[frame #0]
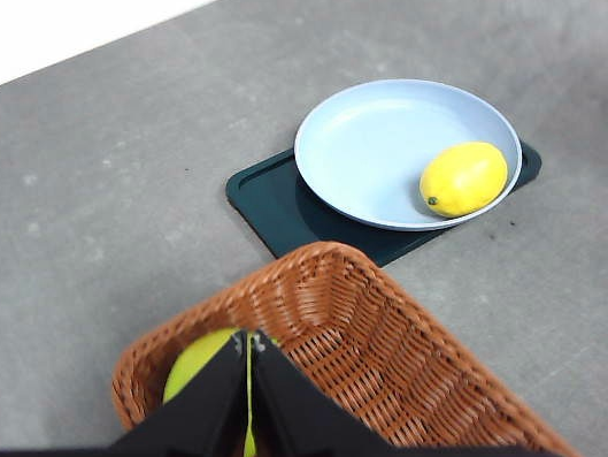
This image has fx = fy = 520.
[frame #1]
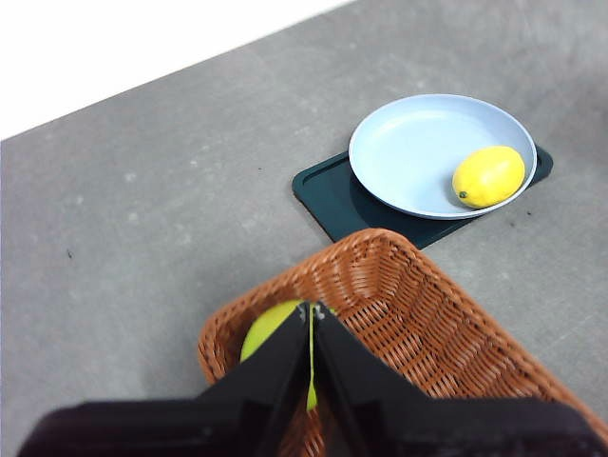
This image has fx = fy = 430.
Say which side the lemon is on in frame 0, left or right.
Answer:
Right
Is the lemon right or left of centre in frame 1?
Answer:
Right
